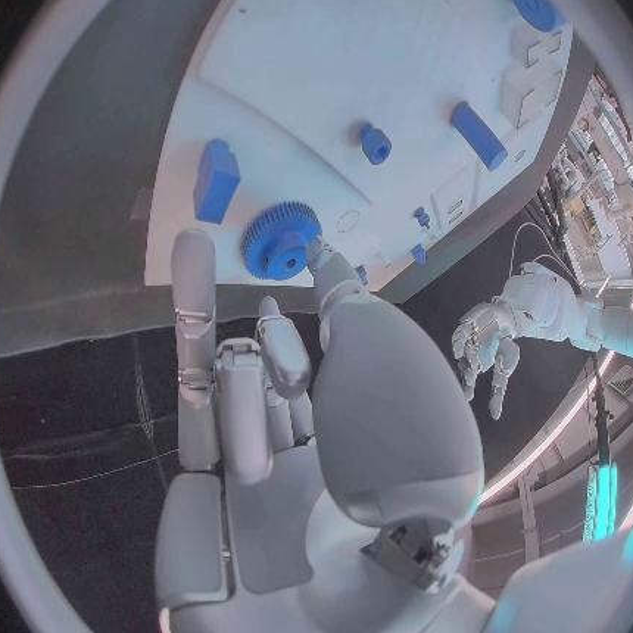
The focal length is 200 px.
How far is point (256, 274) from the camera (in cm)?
13.9
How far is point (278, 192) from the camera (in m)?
0.108
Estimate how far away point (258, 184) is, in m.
0.097
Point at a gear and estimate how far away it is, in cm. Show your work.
Position in the image: (281, 245)
Opposite edges: (261, 279), (296, 202)
Size in the image = sqrt((296 - 261)^2 + (279 - 202)^2) = 85 px
True size ≈ 5.3 cm
Distance = focal length * true size / size in the image = 200 * 5.3 / 85 = 12.5 cm
